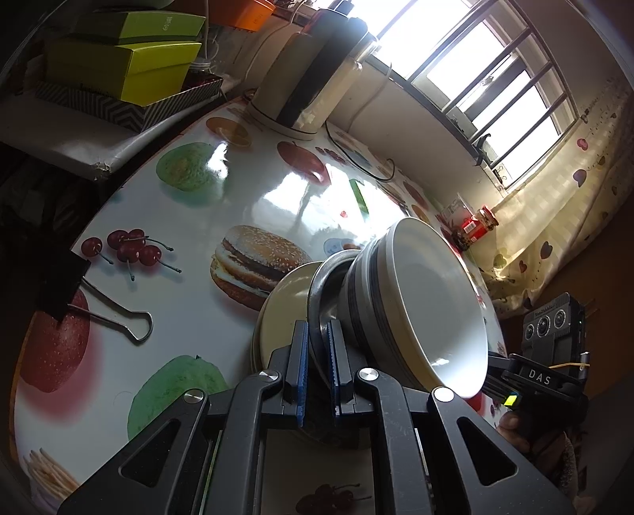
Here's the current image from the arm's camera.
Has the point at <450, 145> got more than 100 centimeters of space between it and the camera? Nope.
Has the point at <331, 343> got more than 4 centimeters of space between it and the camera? Yep.
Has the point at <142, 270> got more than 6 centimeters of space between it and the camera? Yep.
